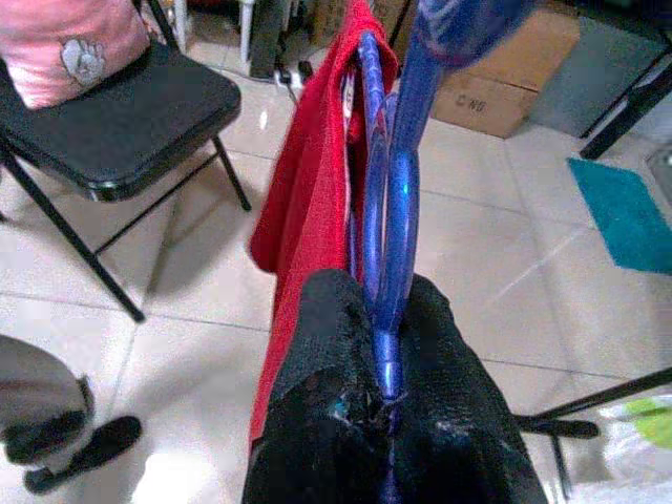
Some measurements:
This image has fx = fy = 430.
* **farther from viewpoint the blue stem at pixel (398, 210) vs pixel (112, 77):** pixel (112, 77)
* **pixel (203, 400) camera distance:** 848mm
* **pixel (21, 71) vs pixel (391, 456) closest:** pixel (391, 456)
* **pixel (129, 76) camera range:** 813mm
